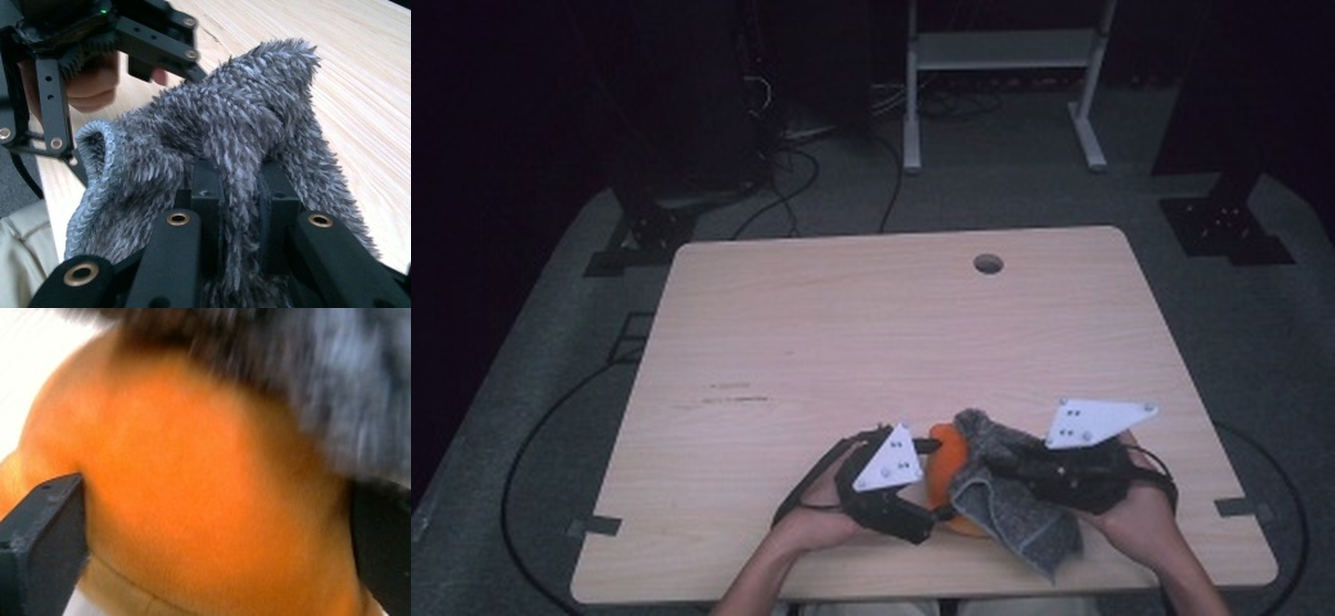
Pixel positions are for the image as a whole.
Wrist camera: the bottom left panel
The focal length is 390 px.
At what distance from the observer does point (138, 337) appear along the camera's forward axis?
0.09 meters

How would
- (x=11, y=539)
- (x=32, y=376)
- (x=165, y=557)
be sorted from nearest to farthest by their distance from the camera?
(x=11, y=539)
(x=165, y=557)
(x=32, y=376)

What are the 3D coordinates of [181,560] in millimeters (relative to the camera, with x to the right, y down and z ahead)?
(-5, 22, 85)

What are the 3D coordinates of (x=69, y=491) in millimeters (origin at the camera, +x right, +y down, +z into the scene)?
(-29, 6, 82)

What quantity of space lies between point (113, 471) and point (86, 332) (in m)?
0.30

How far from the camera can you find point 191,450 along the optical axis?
0.08 metres

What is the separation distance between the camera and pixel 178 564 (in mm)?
85

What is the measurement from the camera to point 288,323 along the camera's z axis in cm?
7.0

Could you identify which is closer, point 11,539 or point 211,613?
point 11,539

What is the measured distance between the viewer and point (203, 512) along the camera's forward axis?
0.271 feet

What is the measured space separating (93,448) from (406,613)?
0.07 meters

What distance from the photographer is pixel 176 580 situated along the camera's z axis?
86mm

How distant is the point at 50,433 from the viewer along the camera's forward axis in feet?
0.30

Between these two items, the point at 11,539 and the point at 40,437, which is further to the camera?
the point at 40,437

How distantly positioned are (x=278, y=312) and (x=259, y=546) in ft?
0.15

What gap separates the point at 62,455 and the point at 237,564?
0.05m

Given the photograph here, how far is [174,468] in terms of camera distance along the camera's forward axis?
0.08 m
